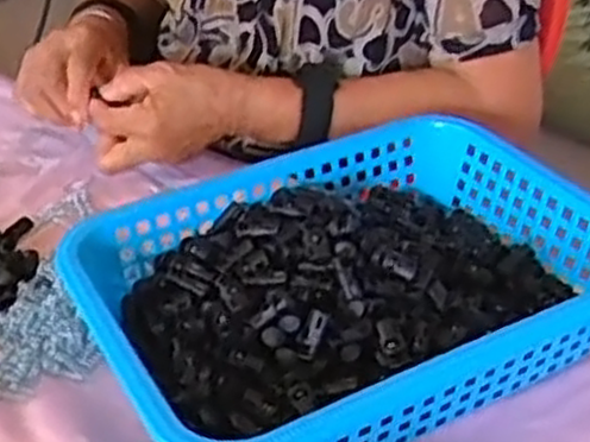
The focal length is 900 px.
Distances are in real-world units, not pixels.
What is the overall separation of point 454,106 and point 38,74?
33.5cm

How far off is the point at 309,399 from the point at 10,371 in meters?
0.190

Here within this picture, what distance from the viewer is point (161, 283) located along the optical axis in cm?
53.1

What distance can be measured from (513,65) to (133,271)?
352 mm

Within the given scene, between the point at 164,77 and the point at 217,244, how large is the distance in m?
0.198

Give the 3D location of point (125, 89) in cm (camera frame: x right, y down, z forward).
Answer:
(-13.3, -10.3, 70.7)

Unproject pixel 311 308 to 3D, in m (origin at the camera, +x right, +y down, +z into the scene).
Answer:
(0.009, 0.047, 0.488)

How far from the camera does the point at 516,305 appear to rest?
543mm

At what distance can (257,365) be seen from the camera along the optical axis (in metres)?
0.485

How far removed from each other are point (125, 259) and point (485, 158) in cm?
25.2

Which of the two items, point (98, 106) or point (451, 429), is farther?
point (98, 106)

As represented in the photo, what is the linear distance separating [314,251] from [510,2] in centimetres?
30.9

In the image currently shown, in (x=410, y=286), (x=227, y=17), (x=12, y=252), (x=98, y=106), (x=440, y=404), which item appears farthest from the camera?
(x=227, y=17)

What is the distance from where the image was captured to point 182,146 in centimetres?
70.4

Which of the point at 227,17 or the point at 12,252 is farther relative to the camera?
the point at 227,17

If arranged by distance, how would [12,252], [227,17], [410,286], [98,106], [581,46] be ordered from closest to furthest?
[410,286]
[12,252]
[98,106]
[227,17]
[581,46]

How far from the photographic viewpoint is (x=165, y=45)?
0.845m

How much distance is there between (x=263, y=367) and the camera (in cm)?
48.4

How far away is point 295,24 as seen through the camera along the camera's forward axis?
29.88 inches

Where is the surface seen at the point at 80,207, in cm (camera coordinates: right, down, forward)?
(-16.7, -1.1, 70.2)

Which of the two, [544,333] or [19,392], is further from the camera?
[19,392]

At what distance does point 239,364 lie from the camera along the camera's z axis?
1.598 feet

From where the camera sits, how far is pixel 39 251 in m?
0.635
